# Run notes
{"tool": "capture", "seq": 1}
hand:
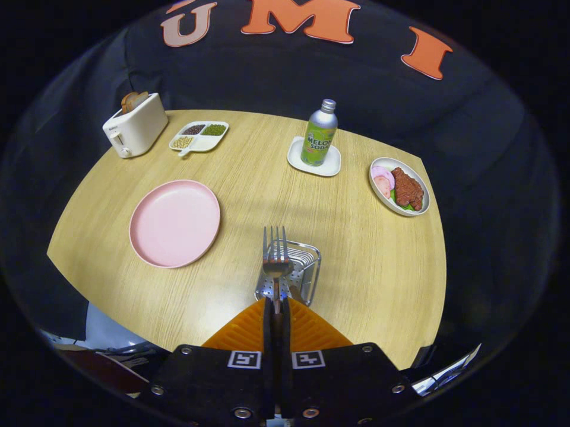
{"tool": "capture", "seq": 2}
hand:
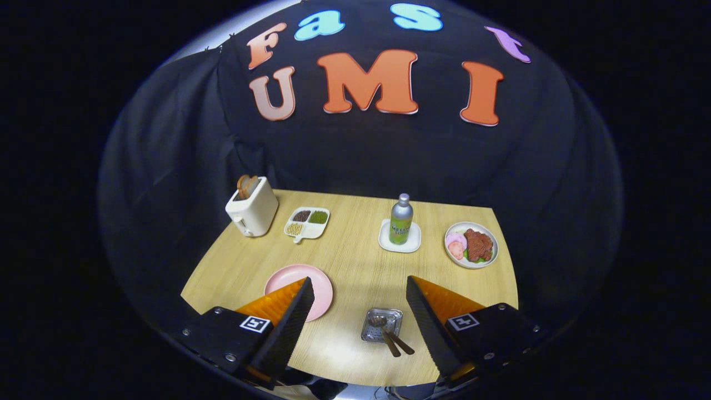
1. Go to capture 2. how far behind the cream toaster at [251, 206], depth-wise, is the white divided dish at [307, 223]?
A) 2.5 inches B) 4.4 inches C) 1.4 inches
B)
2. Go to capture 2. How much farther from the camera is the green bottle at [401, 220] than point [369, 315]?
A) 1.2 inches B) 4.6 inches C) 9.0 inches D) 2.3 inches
B)
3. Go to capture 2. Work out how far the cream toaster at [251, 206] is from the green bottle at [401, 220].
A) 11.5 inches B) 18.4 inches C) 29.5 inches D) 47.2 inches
B)
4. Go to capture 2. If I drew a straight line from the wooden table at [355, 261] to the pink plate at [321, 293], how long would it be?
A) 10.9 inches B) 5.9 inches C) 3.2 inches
B)
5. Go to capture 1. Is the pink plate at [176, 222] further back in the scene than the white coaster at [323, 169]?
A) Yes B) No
B)
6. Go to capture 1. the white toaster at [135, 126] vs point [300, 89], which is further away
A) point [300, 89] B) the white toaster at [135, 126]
A)
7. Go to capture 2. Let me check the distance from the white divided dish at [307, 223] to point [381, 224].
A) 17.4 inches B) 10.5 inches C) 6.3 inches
B)
